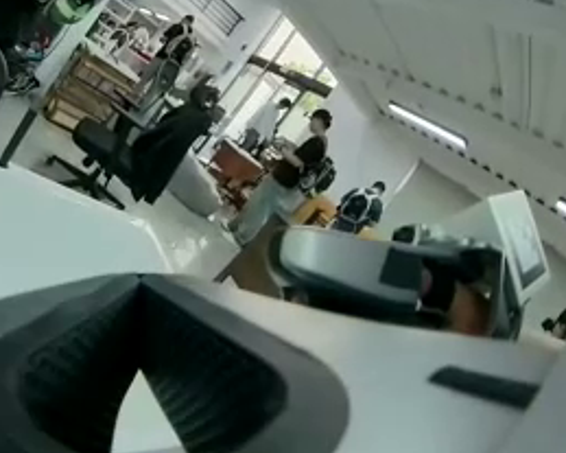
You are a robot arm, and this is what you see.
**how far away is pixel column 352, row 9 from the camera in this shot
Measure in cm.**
297.6

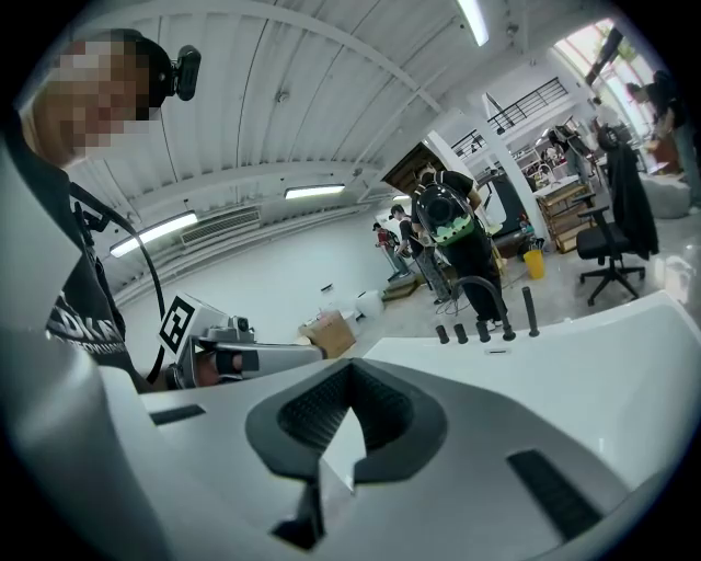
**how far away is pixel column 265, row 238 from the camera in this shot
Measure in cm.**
286.8

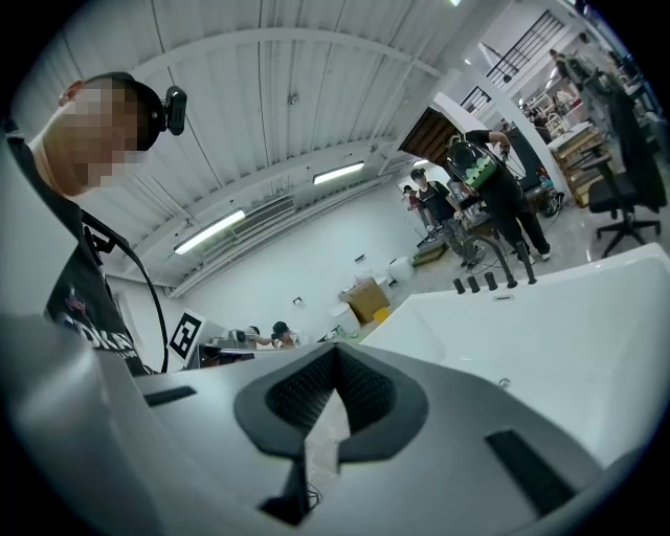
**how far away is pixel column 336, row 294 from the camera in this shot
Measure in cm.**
326.9

